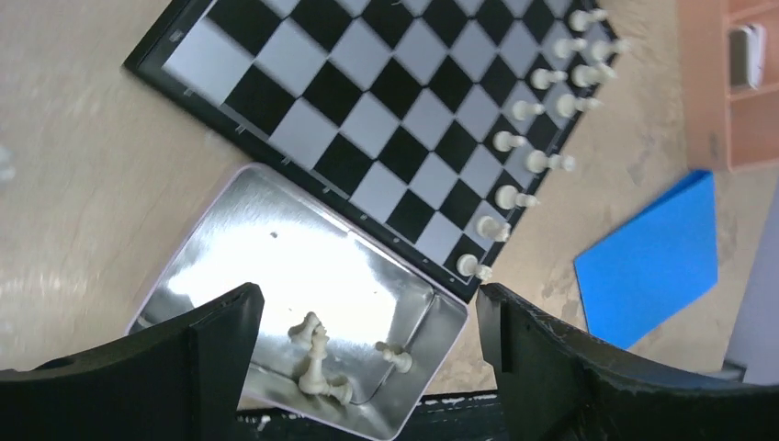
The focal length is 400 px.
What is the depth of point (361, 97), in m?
0.256
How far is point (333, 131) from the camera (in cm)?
25.2
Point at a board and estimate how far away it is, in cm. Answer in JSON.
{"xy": [361, 91], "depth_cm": 25.5}
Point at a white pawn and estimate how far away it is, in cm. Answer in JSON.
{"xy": [507, 141], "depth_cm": 31.0}
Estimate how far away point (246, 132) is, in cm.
22.9
